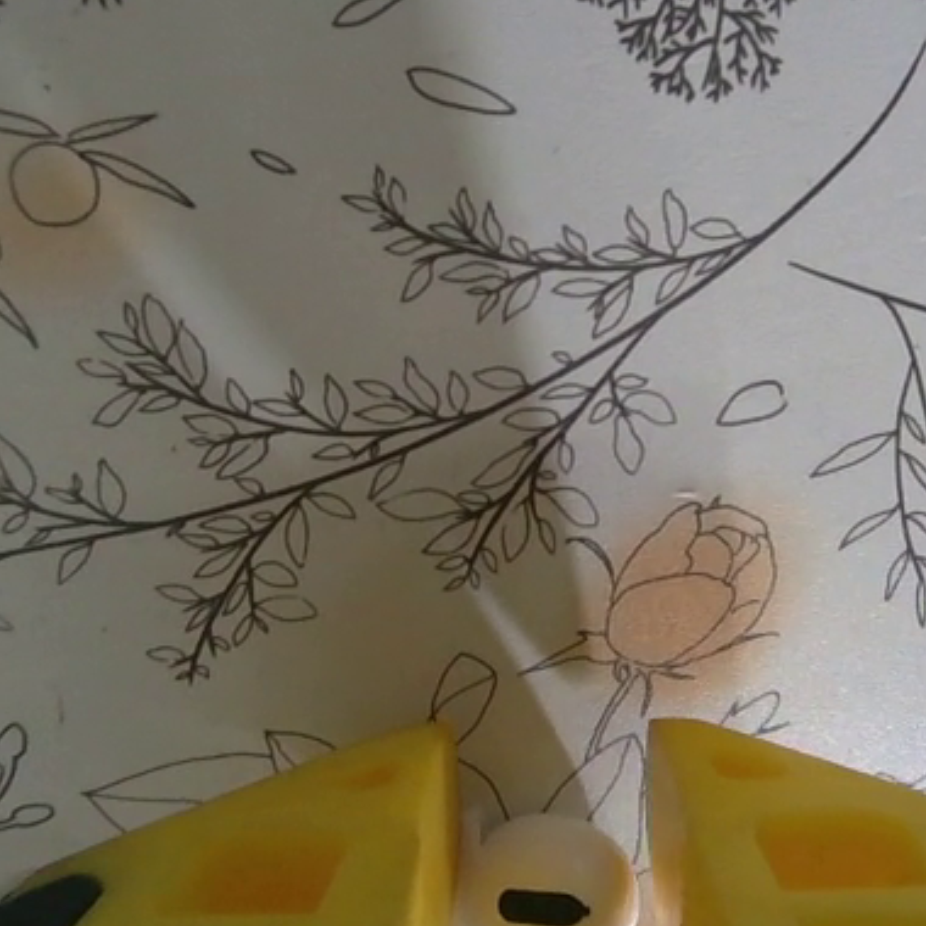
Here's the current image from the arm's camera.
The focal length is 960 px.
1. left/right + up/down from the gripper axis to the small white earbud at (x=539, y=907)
Left: 2mm, then down: 11mm.
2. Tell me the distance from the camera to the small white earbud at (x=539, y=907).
92mm.
